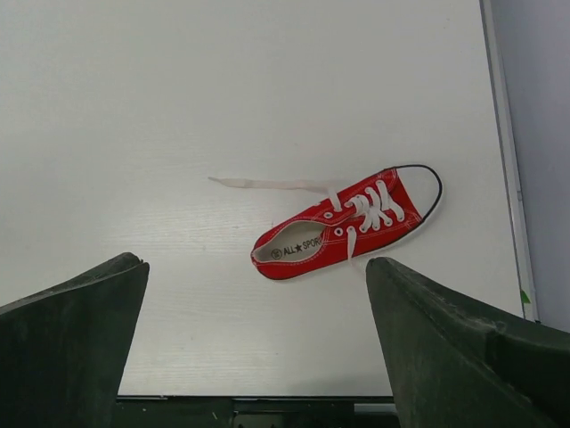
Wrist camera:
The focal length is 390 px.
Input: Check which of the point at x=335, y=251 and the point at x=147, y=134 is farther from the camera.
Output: point at x=147, y=134
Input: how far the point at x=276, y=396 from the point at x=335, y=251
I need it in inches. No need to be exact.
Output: 8
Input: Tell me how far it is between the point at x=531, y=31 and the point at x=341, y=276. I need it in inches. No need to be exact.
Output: 16
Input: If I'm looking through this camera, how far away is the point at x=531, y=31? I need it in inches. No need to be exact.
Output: 20
